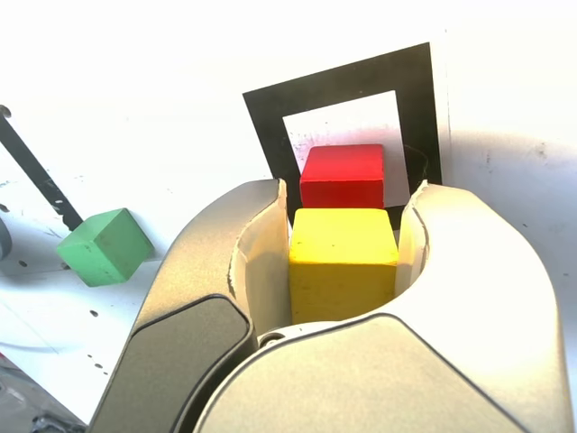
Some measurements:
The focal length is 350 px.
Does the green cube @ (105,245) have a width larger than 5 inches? No
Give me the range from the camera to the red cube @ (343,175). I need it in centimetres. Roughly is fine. 17 centimetres
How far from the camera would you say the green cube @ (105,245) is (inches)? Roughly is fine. 10 inches
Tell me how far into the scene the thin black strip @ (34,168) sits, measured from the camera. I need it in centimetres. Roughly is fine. 26 centimetres
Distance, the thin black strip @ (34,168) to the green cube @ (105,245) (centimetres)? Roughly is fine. 9 centimetres
